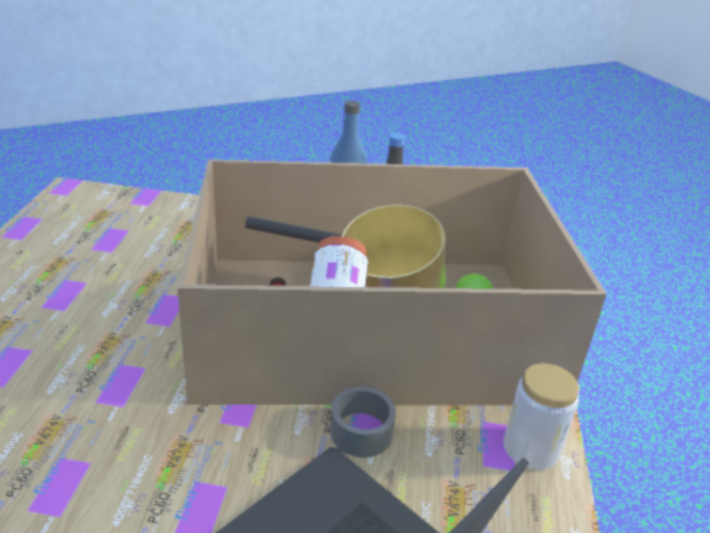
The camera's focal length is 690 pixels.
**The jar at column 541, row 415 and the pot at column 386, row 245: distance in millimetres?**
Estimated: 430 mm.

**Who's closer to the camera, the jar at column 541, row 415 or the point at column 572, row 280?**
the jar at column 541, row 415

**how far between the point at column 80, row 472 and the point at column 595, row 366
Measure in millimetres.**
That's roughly 1725 mm.

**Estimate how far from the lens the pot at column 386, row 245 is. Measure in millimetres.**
It's 1241 mm away.

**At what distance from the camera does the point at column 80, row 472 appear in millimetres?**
About 937 mm.

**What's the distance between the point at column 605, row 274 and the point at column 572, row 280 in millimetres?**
Straight line: 1708 mm.

